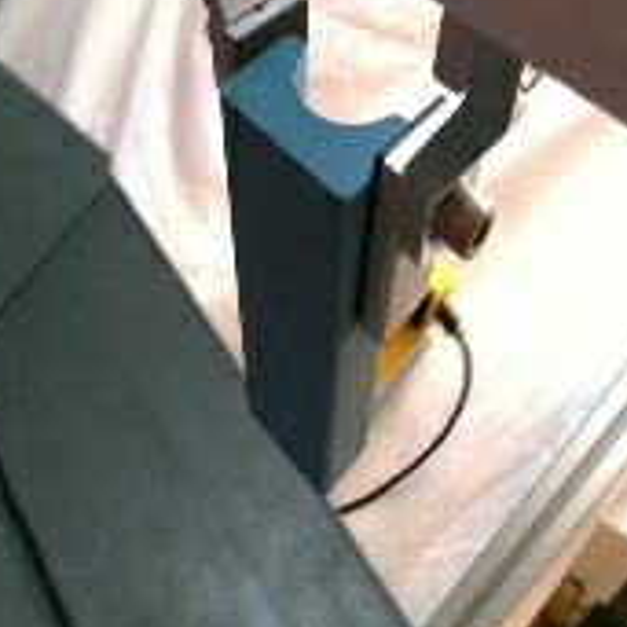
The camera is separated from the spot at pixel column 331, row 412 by 15.2 cm.
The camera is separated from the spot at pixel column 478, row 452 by 52.6 cm.
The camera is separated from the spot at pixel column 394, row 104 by 64.2 cm.
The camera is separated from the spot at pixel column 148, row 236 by 58.3 cm.
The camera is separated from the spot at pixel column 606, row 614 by 397.8 cm.
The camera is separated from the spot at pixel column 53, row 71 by 80.9 cm.
